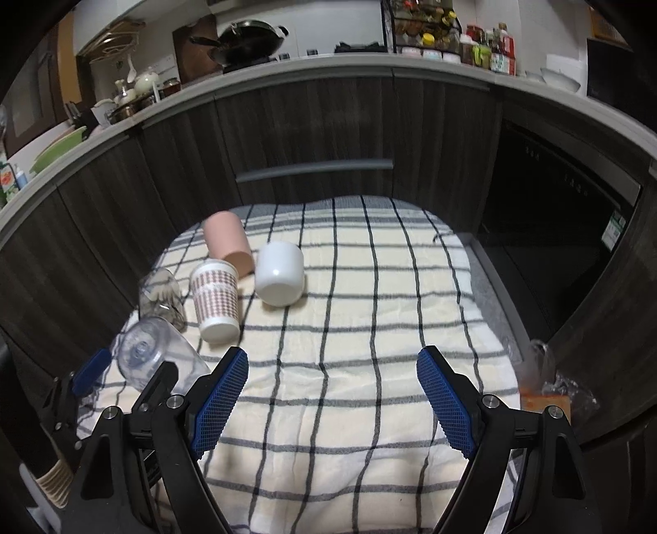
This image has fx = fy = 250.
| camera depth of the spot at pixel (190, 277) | 31.4 cm |
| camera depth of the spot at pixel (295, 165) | 84.0 cm |
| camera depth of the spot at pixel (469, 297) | 32.2 cm |
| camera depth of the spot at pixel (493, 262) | 88.1 cm |
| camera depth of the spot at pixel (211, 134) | 72.1 cm |
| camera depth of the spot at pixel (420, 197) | 92.0 cm |
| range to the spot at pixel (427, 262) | 37.7 cm |
